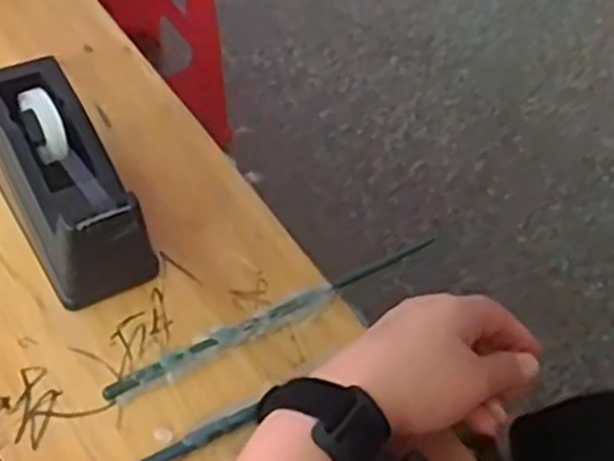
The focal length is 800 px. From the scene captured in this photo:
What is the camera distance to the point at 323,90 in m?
1.744

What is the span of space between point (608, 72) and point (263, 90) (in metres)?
0.808

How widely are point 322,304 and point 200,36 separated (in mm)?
1048

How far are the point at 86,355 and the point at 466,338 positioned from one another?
0.211 meters

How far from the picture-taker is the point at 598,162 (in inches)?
68.04

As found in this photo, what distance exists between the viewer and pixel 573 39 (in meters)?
1.973

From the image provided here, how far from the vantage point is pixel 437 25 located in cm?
200.2

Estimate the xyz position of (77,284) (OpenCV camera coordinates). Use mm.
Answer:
(-129, 30, 452)

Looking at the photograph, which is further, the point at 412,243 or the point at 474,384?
the point at 412,243

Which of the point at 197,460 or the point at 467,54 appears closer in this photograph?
the point at 197,460

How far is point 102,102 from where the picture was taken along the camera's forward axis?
0.589 metres

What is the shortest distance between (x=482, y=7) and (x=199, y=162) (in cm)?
157.7

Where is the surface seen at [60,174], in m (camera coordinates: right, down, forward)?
(-0.141, -0.032, 0.459)

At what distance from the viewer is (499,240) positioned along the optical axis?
1.549m

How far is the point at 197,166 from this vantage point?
1.834ft

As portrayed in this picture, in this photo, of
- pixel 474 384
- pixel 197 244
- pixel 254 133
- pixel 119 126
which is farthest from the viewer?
pixel 254 133

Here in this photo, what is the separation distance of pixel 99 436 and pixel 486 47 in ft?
5.273

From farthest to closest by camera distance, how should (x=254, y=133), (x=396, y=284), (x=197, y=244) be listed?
(x=254, y=133) → (x=396, y=284) → (x=197, y=244)

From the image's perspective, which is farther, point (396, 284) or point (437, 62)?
point (437, 62)

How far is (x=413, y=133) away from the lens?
169.9cm

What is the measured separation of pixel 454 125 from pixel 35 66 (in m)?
1.291

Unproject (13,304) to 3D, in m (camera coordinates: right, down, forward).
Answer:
(-0.171, 0.043, 0.469)

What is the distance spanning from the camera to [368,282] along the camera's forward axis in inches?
56.60
